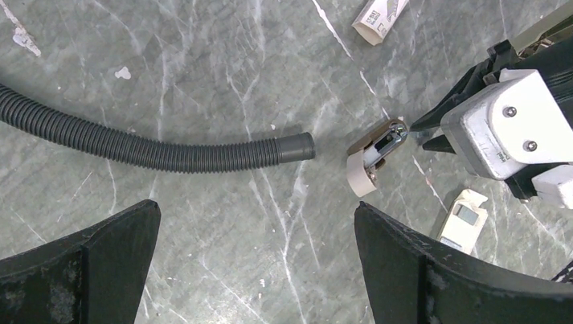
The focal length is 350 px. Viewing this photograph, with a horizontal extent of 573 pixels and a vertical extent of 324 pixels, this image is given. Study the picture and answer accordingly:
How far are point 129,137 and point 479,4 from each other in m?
0.37

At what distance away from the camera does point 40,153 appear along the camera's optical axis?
0.27m

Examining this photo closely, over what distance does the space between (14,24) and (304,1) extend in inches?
9.61

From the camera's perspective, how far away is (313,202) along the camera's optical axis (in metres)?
0.33

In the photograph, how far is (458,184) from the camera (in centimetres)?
36.9

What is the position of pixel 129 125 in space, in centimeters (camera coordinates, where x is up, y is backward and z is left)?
(3.1, -29.0, 13.4)

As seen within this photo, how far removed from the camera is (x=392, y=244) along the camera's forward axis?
103mm

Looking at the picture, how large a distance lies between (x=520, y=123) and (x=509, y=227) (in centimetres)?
26.2

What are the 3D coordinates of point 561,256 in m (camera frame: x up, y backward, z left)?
(-0.107, -0.404, -0.311)

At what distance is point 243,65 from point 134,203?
154mm

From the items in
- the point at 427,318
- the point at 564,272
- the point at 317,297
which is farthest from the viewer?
the point at 564,272

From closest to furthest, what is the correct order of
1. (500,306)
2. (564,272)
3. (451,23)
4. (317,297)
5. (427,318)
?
(500,306) < (427,318) < (317,297) < (451,23) < (564,272)

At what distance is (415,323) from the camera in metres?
0.09

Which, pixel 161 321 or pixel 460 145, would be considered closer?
pixel 460 145

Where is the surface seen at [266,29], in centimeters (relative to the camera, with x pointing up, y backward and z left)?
(12.0, -31.5, 1.9)

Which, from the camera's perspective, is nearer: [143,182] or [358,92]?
[143,182]

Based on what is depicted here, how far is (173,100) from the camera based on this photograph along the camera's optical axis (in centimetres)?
29.8

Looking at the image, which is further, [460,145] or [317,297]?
[317,297]

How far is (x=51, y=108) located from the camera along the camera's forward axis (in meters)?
0.26

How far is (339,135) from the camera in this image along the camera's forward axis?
0.34m

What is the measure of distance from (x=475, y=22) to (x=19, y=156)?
0.45m

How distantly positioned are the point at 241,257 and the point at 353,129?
0.16 meters

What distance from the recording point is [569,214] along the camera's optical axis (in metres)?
0.41
